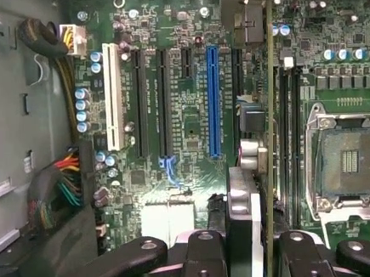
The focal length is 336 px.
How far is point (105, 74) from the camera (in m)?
0.265
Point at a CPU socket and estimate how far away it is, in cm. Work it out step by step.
Location: (349, 159)
Endpoints: (349, 114), (349, 206)
Apparent span = 206 - 114 = 92 px
Actual span ~ 7.9 cm
Depth = focal length * actual span / apparent span = 336 * 7.9 / 92 = 28.9 cm
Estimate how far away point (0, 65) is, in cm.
19.7
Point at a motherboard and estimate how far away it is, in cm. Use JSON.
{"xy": [356, 44], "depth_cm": 28.1}
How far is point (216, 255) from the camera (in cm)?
9.4
